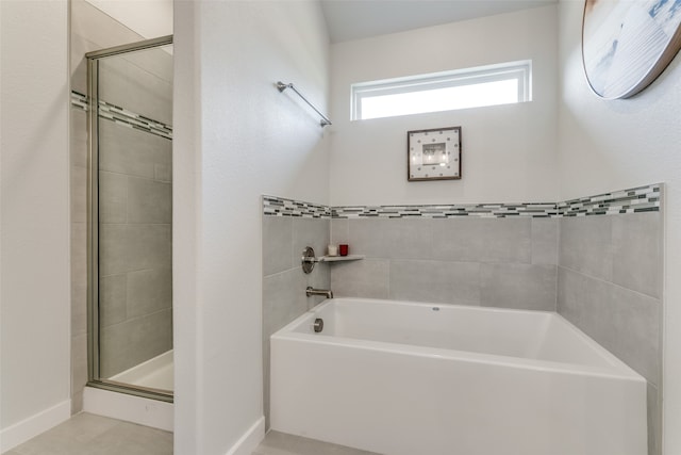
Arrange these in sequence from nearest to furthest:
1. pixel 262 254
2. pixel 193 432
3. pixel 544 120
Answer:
pixel 193 432
pixel 262 254
pixel 544 120

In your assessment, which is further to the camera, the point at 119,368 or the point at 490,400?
the point at 119,368

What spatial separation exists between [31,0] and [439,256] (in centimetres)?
263

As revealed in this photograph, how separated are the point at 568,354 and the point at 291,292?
5.00 feet

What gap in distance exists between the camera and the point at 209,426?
1.09m

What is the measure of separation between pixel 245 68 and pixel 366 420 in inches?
66.7

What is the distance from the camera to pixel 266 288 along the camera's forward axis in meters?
1.46

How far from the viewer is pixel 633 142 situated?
1.14m

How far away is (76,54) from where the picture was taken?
5.01 feet

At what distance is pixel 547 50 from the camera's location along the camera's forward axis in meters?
1.98

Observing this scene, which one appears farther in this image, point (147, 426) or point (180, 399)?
point (147, 426)

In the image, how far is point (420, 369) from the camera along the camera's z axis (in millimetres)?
1296

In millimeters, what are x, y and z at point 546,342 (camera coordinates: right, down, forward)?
(1276, 712, 1811)

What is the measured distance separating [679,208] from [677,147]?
0.19 metres

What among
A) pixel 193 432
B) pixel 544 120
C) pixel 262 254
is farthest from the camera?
pixel 544 120

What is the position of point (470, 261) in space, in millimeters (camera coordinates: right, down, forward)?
(940, 246, 2107)

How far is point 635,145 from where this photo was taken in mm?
1123

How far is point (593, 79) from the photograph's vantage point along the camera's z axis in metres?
1.40

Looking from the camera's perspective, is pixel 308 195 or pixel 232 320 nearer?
pixel 232 320

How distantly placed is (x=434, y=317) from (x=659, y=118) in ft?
5.08

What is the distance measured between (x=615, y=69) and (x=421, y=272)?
58.9 inches

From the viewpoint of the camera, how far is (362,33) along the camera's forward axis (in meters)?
2.30

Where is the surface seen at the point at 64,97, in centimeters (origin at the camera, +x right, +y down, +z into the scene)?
(-140, -66, 148)
